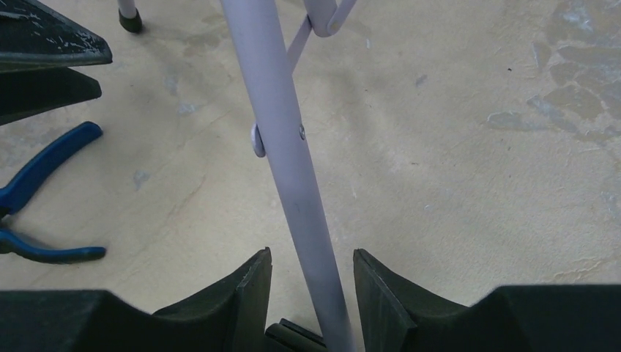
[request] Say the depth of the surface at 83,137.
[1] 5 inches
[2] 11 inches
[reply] [2]
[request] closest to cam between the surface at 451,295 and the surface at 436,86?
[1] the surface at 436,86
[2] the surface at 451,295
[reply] [2]
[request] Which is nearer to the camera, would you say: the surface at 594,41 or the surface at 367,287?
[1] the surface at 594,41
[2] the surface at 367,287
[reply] [2]
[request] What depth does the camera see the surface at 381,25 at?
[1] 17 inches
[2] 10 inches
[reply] [2]
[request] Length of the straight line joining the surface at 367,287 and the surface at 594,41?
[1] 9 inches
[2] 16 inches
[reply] [1]
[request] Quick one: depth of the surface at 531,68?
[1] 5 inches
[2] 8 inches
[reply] [2]
